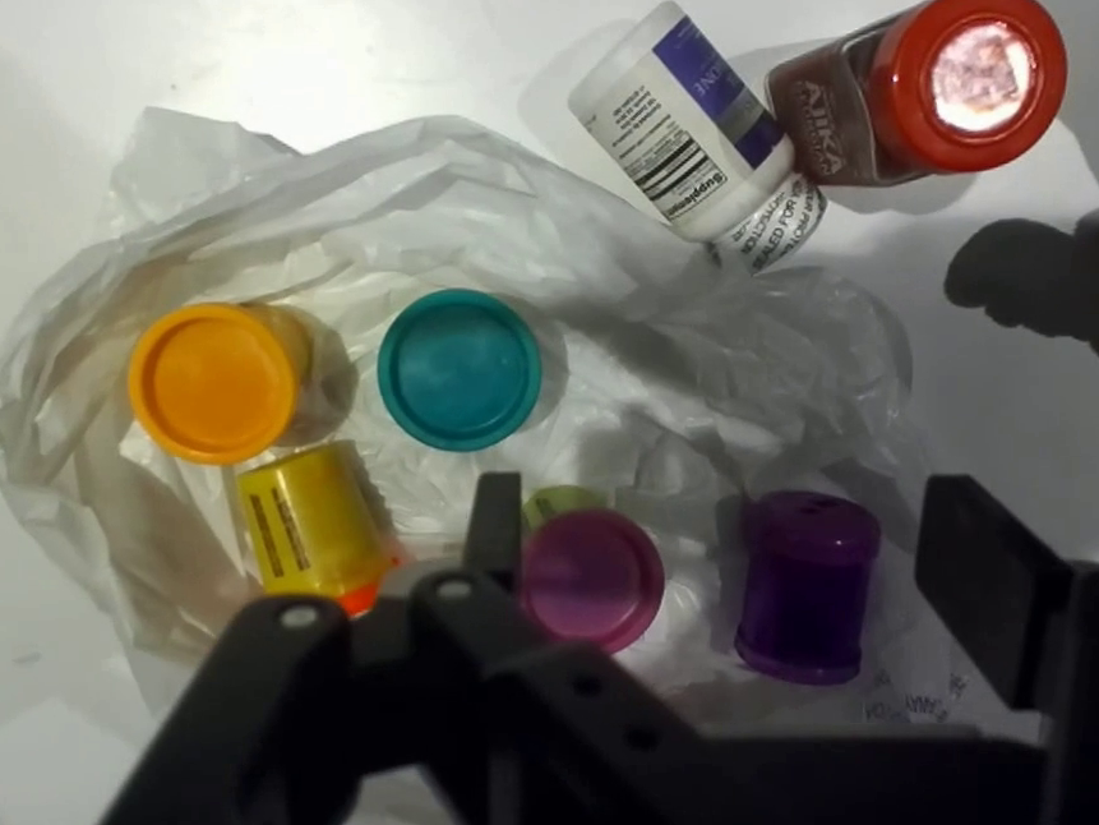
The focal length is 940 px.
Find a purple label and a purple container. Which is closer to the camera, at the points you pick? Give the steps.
Purple label: at (687, 55), depth ≈ 28.1 cm
Purple container: at (812, 530), depth ≈ 32.6 cm
Compare the depths: 28.1 < 32.6
Answer: purple label
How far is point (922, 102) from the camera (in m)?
0.23
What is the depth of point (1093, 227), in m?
0.34
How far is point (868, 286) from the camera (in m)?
0.34
